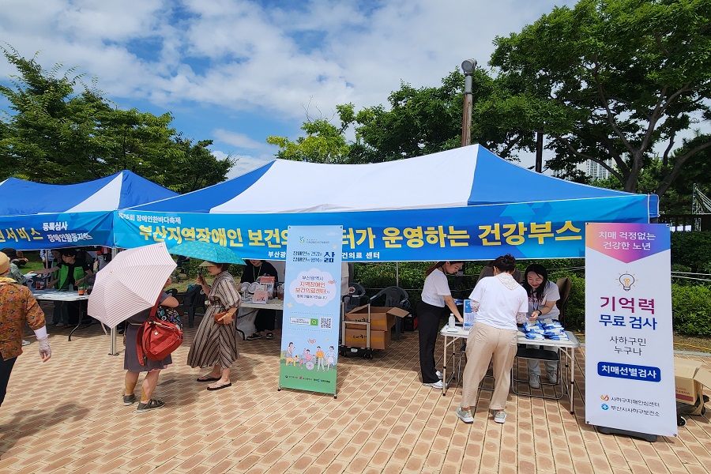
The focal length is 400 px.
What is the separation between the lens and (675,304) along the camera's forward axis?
7.22 meters

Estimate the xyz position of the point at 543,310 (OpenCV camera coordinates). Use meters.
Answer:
(2.17, 0.85, 4.61)

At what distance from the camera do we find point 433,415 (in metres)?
3.98

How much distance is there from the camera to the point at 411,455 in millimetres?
3266

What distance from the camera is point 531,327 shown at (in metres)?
4.34

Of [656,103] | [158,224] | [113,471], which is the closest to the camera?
[113,471]

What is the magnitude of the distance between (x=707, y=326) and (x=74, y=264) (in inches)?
459

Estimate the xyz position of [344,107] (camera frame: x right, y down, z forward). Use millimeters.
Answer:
(-597, -7233, 22344)

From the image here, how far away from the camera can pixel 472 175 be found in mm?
5121

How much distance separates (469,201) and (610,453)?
2.63 meters

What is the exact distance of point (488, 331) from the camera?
366 cm

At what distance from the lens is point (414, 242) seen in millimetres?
4641

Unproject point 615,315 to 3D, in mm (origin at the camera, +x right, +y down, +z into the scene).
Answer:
(2342, 707, 3590)

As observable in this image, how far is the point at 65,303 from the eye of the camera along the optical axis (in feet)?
25.3

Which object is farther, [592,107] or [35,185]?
[592,107]

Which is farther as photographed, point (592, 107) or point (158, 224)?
point (592, 107)

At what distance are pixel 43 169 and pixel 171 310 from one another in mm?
14252

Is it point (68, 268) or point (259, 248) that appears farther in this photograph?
point (68, 268)

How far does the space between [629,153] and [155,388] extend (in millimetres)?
16771

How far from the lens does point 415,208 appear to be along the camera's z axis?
15.3 feet

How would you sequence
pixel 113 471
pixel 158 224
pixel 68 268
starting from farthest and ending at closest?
pixel 68 268 > pixel 158 224 > pixel 113 471

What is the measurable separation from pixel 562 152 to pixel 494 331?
1455cm

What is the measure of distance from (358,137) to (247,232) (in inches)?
675
